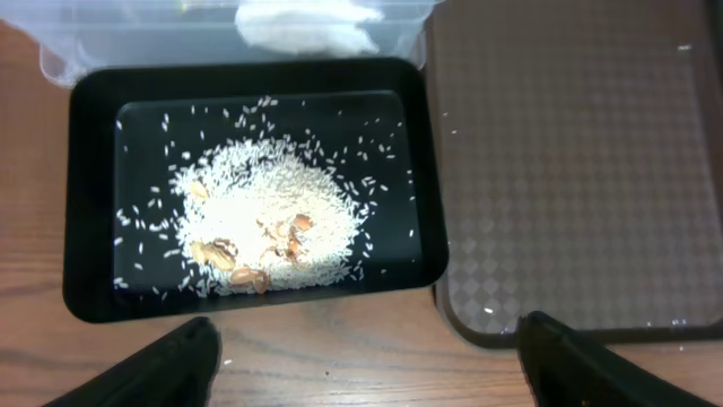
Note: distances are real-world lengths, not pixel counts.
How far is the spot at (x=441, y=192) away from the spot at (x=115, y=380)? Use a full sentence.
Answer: Measured point to point, the spot at (x=441, y=192) and the spot at (x=115, y=380) are 253mm apart.
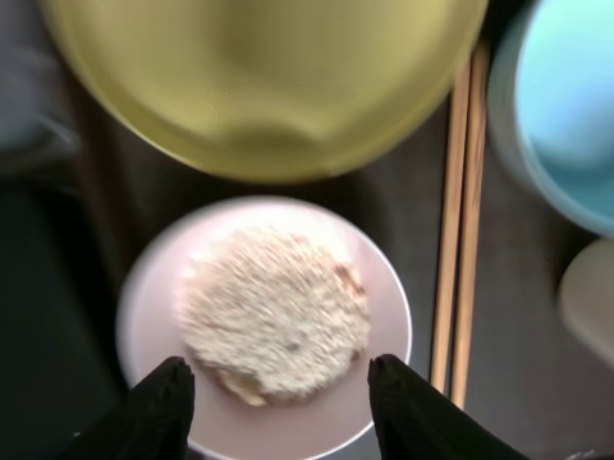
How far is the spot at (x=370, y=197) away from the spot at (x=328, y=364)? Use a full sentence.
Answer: Measured point to point, the spot at (x=370, y=197) and the spot at (x=328, y=364) are 87mm apart.
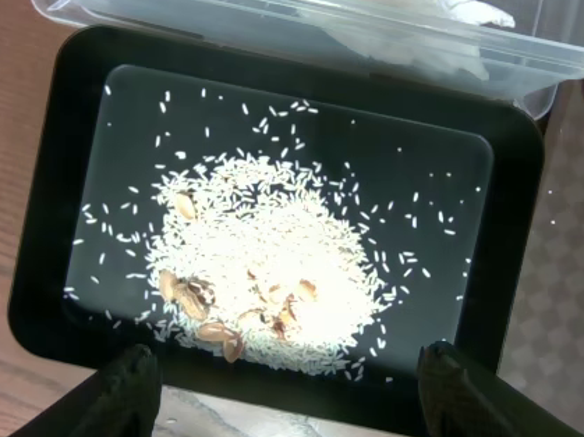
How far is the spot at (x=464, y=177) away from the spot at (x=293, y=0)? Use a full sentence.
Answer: Measured point to point, the spot at (x=464, y=177) and the spot at (x=293, y=0) are 159mm apart.
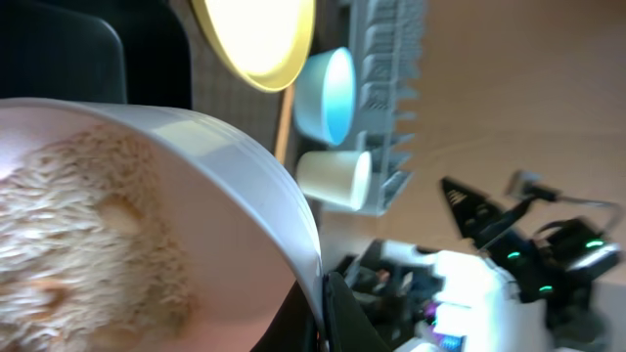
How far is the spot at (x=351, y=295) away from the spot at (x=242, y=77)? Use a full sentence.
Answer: Measured point to point, the spot at (x=351, y=295) and the spot at (x=242, y=77) are 234mm apart.
